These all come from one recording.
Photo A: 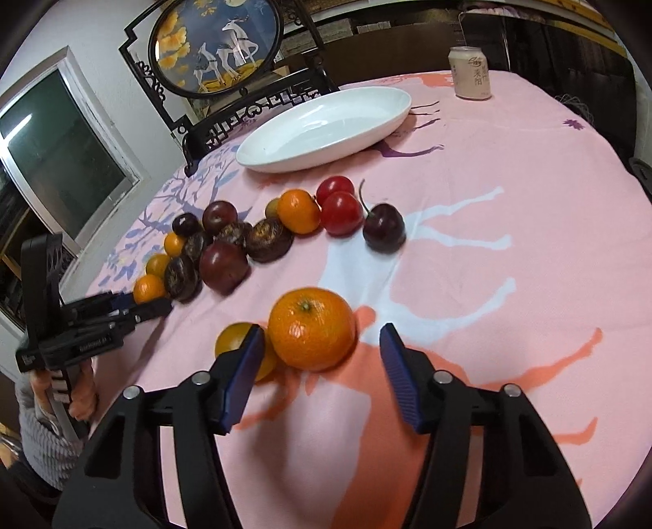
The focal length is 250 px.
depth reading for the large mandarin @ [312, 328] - 0.11 m
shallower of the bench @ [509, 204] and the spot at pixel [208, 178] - the bench @ [509, 204]
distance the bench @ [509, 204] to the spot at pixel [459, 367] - 0.13 m
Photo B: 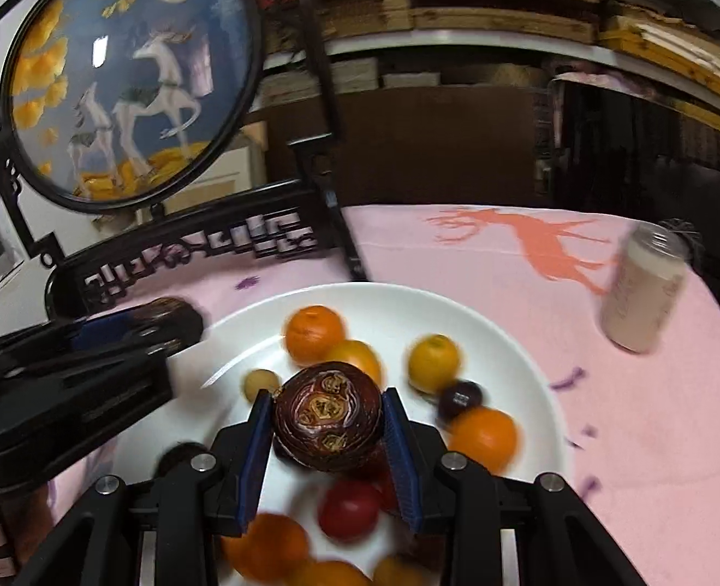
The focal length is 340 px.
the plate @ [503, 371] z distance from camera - 0.19 m
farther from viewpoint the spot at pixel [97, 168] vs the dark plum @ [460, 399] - the spot at pixel [97, 168]
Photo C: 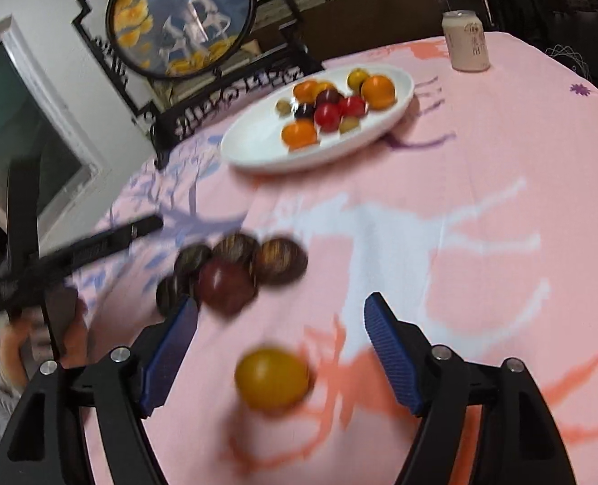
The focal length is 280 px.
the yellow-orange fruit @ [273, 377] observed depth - 0.12 m
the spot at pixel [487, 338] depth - 0.11 m
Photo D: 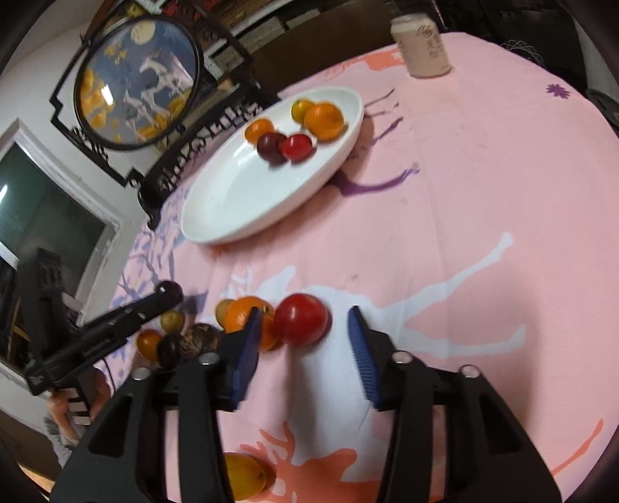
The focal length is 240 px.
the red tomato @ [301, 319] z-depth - 0.12 m
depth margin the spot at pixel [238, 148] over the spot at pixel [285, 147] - 0.12 m
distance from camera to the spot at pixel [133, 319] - 0.15 m
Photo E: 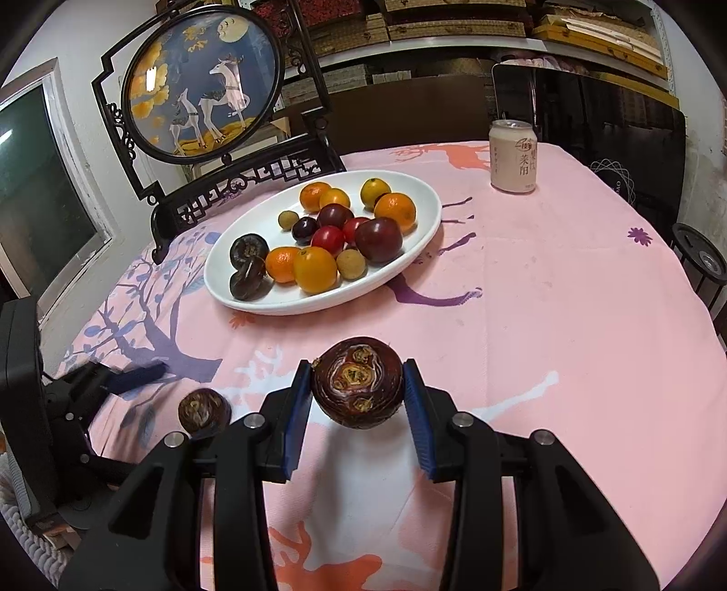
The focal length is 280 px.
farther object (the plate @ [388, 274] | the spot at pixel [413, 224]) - the spot at pixel [413, 224]
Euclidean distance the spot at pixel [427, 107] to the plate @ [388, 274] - 1.01 m
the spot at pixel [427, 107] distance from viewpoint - 0.87 m
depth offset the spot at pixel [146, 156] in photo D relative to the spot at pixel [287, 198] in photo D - 1.01 m
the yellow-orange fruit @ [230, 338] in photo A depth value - 0.13 m
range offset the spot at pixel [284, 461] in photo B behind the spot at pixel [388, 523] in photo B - 0.04 m
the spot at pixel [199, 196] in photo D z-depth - 0.31 m
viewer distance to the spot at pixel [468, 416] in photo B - 0.15 m
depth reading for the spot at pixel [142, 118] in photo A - 0.95 m
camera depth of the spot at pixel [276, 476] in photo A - 0.09 m
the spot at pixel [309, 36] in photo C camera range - 0.97 m
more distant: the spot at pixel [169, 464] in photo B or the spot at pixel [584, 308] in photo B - the spot at pixel [584, 308] in photo B
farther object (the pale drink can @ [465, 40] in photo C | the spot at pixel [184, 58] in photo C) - the spot at pixel [184, 58] in photo C
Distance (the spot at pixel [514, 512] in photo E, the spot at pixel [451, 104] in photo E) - 1.15 m
